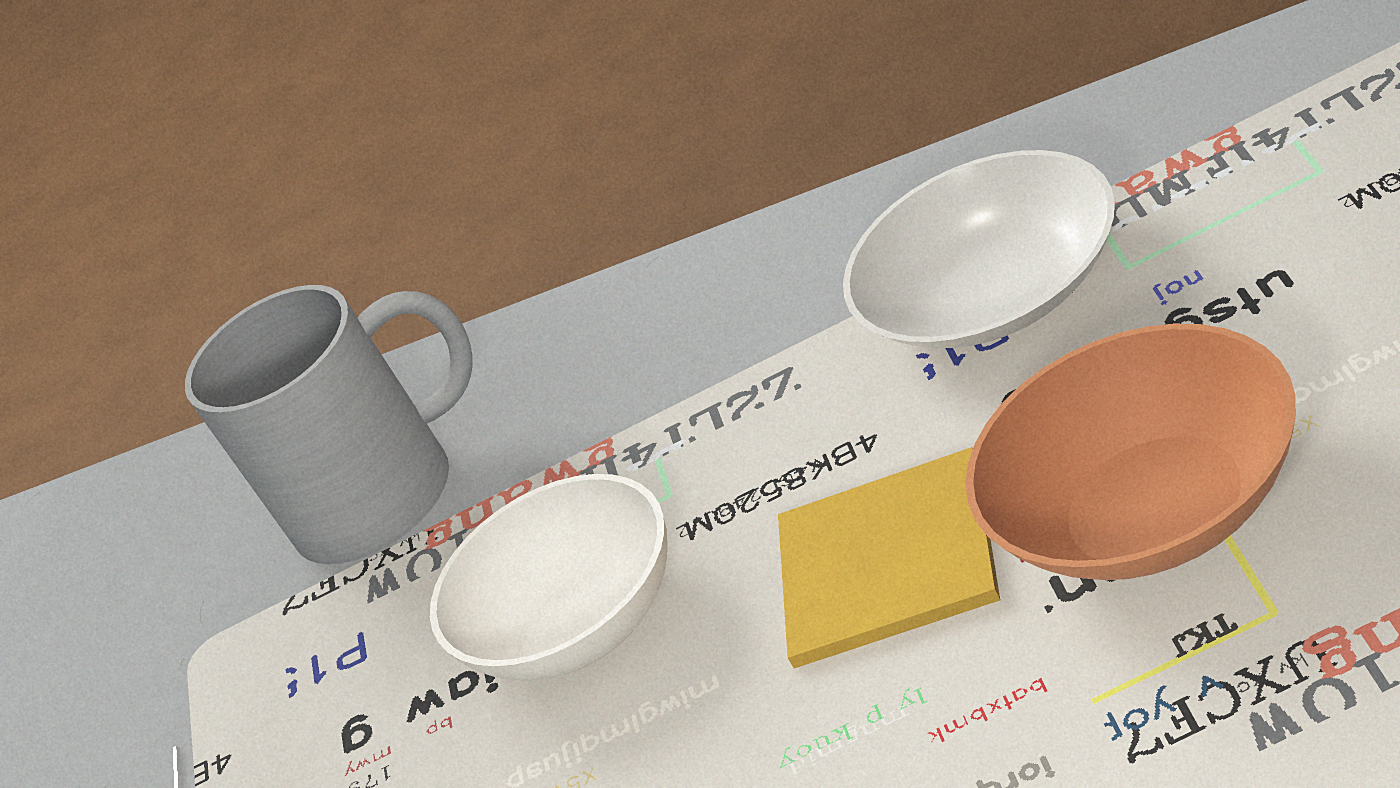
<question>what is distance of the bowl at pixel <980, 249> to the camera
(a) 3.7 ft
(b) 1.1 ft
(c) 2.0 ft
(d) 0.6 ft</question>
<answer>(a)</answer>
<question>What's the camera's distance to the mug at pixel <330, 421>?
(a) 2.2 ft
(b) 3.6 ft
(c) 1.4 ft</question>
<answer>(b)</answer>
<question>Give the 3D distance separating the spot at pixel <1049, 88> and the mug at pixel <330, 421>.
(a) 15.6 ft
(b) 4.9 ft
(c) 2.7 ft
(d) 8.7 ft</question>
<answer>(b)</answer>
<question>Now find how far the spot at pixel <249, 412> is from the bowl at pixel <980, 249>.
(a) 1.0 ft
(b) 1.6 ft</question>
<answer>(a)</answer>
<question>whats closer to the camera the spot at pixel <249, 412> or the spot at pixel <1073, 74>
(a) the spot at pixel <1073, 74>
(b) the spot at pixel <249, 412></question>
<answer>(b)</answer>
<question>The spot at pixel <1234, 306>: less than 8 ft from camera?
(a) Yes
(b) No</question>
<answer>(a)</answer>
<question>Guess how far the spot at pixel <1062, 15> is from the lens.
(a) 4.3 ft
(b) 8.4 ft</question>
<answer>(b)</answer>
